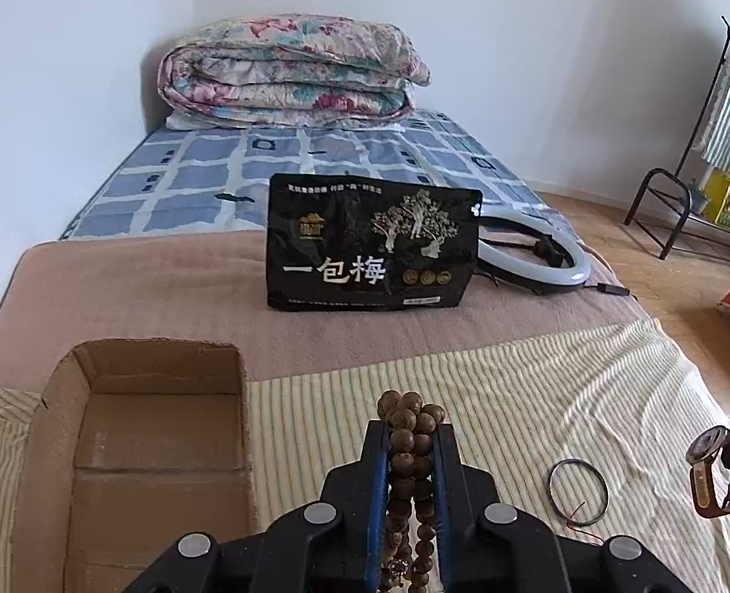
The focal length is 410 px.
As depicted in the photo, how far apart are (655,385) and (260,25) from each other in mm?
1139

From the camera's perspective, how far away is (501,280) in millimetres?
562

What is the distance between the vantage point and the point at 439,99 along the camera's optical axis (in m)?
1.537

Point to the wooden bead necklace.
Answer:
(409, 490)

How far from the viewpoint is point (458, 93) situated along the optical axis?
5.021 ft

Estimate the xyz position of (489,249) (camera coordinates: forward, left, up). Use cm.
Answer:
(54.9, -17.2, 6.8)

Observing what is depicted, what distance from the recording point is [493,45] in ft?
4.582

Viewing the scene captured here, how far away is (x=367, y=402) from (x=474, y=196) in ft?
0.826

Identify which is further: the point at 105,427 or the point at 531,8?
the point at 531,8

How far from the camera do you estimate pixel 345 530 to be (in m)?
0.073

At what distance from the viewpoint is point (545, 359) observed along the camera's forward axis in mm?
437

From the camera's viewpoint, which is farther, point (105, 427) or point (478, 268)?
point (478, 268)

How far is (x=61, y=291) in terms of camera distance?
41.5cm

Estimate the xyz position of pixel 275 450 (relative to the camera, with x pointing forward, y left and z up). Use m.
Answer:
(0.313, 0.076, -0.124)

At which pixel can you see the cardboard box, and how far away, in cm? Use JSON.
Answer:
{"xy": [155, 444], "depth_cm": 28.9}

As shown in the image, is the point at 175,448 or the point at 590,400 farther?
the point at 590,400

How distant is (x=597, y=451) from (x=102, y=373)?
0.480 meters

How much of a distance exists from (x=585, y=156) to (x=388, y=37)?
1.357 meters

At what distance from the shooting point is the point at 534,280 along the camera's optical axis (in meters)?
0.528
